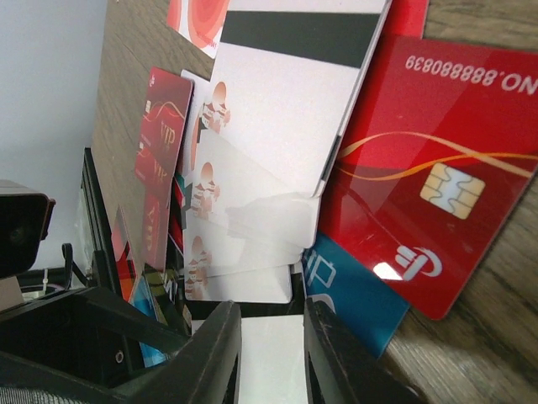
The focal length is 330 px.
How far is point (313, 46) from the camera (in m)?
0.097
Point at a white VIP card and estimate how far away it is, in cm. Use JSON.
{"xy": [217, 250], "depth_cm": 14.5}
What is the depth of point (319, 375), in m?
0.078
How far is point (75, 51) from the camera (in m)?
0.428
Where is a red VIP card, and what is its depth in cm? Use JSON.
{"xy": [438, 157], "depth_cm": 7.0}
